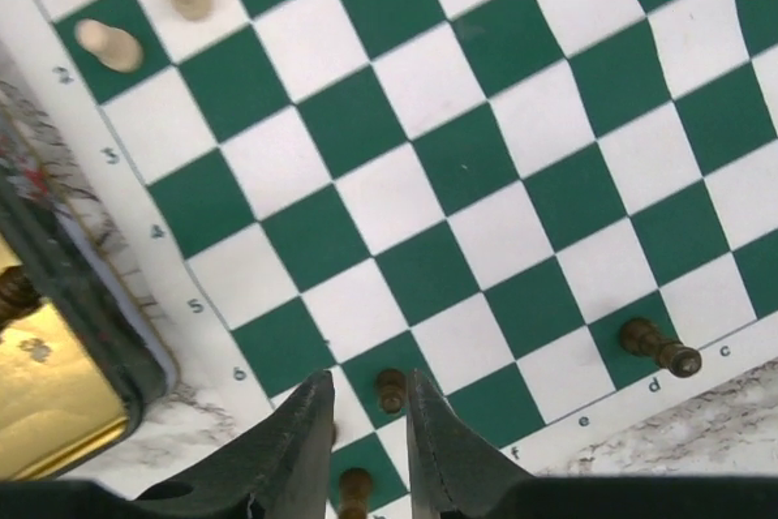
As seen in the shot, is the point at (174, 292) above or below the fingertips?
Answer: above
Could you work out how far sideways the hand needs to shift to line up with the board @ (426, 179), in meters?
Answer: right: 0.022 meters
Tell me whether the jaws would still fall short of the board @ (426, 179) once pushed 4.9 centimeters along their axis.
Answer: yes
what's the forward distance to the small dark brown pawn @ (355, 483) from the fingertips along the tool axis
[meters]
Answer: 0.028 meters
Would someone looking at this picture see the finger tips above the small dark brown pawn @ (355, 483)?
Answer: yes
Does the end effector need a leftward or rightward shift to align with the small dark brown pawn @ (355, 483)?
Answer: left
